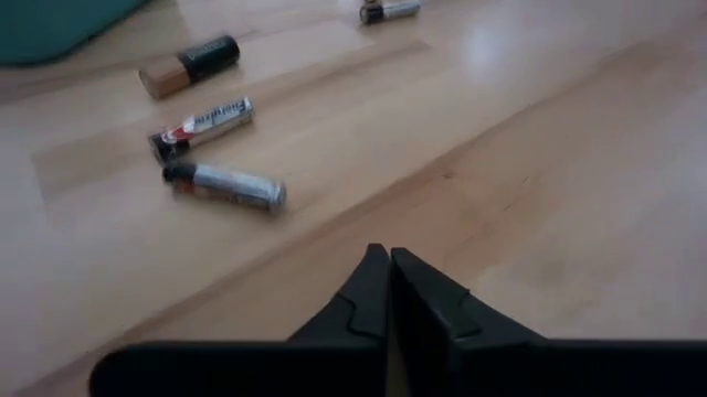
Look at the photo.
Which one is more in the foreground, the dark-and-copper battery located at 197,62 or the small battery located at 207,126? The small battery
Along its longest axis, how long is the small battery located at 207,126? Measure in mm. 43 mm
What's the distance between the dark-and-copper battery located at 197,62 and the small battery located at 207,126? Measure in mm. 43 mm
